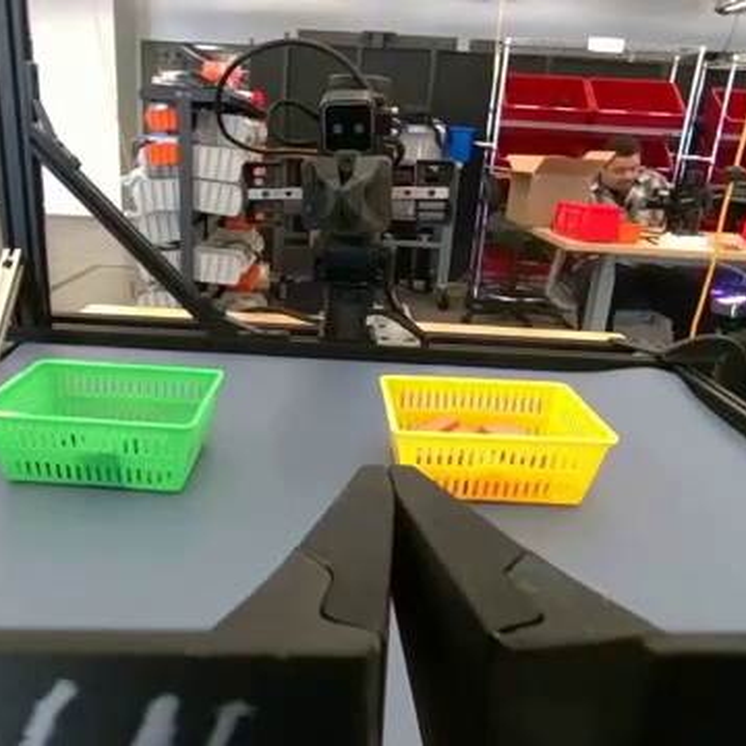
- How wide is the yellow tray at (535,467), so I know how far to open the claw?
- I'd estimate 14.1 centimetres.
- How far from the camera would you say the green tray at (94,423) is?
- The green tray at (94,423) sits about 42.8 centimetres away.
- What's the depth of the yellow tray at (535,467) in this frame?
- I'd estimate 44.4 centimetres.
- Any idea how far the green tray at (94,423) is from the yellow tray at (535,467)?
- Roughly 28.9 centimetres in a straight line.
